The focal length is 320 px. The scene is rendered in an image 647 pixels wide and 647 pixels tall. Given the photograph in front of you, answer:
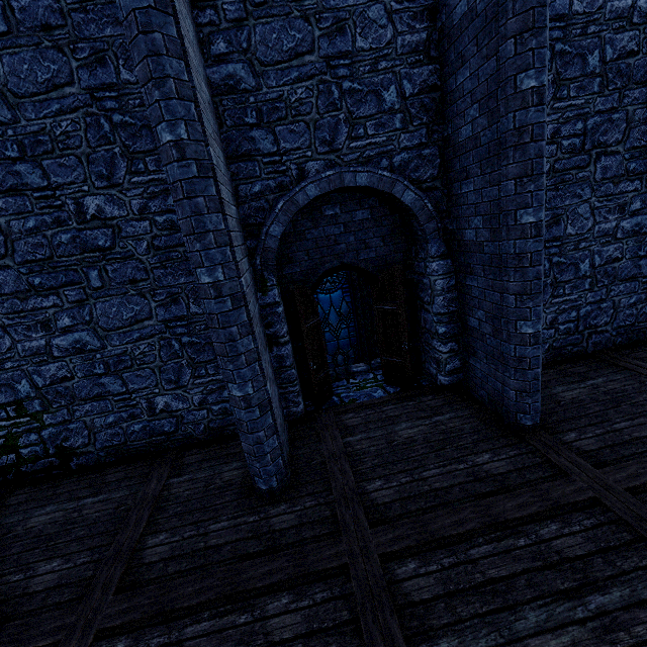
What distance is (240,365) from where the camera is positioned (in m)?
4.09

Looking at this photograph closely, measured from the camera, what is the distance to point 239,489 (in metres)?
4.90

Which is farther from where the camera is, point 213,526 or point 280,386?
point 280,386

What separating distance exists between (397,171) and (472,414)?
4393 mm

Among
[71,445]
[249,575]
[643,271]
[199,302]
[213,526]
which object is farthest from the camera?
[643,271]

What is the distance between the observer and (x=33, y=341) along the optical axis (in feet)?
17.8

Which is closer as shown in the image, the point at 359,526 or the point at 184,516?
the point at 359,526

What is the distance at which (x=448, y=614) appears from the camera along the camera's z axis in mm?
2961

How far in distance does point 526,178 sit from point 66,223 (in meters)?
6.60

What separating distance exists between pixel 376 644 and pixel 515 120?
18.5ft

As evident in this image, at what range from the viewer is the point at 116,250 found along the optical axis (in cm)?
522

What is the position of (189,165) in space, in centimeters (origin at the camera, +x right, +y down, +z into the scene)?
(-142, -168, 343)

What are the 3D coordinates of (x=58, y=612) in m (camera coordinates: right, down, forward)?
(-2.92, 3.17, 3.55)

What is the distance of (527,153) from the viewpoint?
12.8 feet

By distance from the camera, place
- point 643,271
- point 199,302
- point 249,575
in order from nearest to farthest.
point 249,575
point 199,302
point 643,271

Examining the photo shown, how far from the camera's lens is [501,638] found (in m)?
2.73

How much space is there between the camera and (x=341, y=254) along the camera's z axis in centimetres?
637

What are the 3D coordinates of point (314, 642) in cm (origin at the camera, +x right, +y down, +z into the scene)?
(-8, 289, 293)

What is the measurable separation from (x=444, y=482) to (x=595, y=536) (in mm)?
1571

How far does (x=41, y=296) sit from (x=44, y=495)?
341 cm

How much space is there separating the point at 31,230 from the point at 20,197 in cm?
49

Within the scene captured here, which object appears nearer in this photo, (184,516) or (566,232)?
(184,516)

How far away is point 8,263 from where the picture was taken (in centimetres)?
507
